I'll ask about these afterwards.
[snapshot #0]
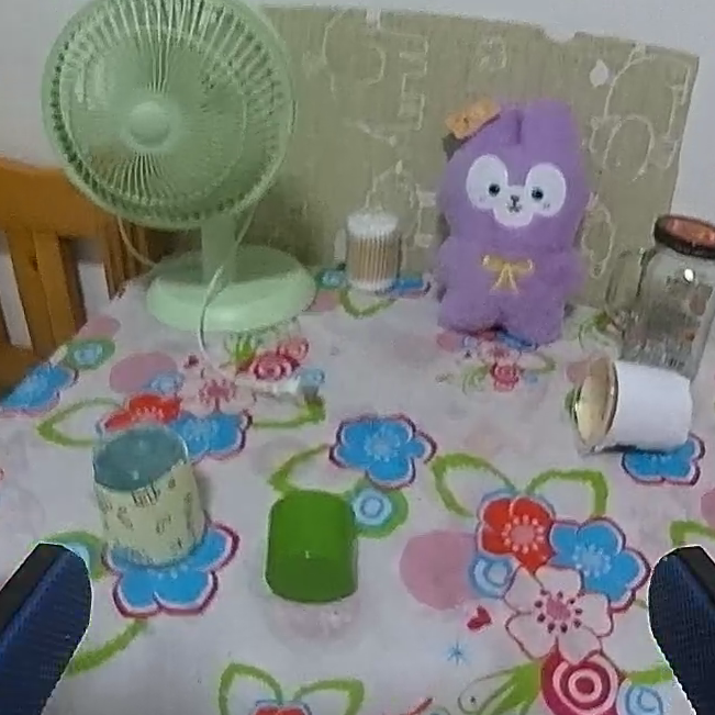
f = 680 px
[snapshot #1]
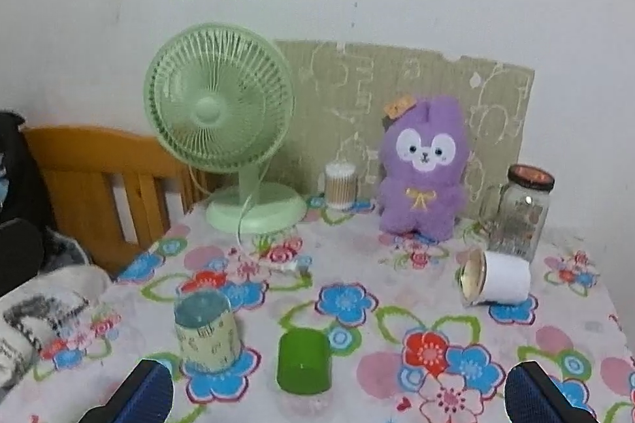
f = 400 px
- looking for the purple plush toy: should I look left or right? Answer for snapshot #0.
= right
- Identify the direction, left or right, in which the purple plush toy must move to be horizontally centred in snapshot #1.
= left
